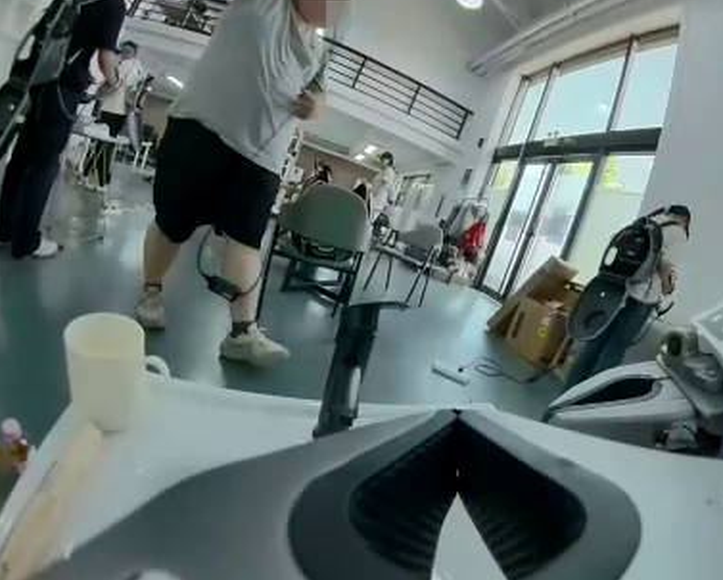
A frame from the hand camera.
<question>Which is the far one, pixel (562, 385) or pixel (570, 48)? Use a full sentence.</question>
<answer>Of pixel (562, 385) and pixel (570, 48), the camera is farther from pixel (570, 48).</answer>
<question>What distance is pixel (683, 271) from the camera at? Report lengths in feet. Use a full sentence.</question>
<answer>In camera coordinates, pixel (683, 271) has a depth of 4 feet.</answer>
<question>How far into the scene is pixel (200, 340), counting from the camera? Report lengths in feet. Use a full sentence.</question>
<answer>From the viewpoint of this photo, pixel (200, 340) is 4 feet away.</answer>
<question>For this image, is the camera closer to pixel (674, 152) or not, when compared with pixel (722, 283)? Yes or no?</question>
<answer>no</answer>
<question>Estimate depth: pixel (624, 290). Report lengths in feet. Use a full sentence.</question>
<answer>The depth at pixel (624, 290) is 4 feet.</answer>
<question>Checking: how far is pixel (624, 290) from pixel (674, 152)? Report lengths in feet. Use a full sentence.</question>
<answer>The direct distance between pixel (624, 290) and pixel (674, 152) works out to 6 feet.</answer>
